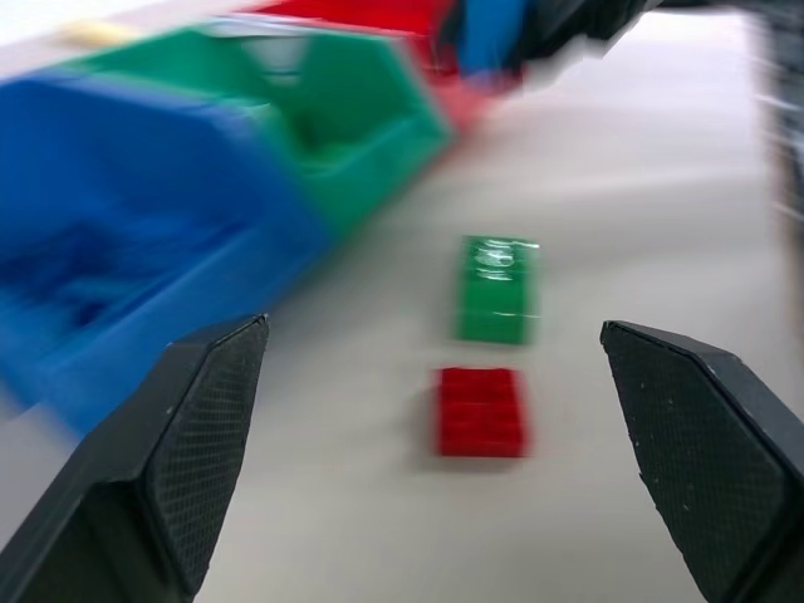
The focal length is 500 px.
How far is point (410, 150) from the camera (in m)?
0.281
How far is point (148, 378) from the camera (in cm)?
6.9
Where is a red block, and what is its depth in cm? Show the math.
Pixel: (481, 421)
Endpoints: (436, 412), (524, 412)
Span in pixels = 524 - 436 = 88 px
Actual span ≈ 3.1 cm
Distance from the camera = focal length * actual span / span in pixels = 500 * 3.1 / 88 = 17.6 cm
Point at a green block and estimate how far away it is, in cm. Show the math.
Pixel: (498, 288)
Endpoints: (462, 287), (536, 293)
Span in pixels = sqrt((536 - 462)^2 + (293 - 287)^2) = 74 px
Actual span ≈ 3.2 cm
Distance from the camera = focal length * actual span / span in pixels = 500 * 3.2 / 74 = 21.6 cm
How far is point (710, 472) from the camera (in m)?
0.068
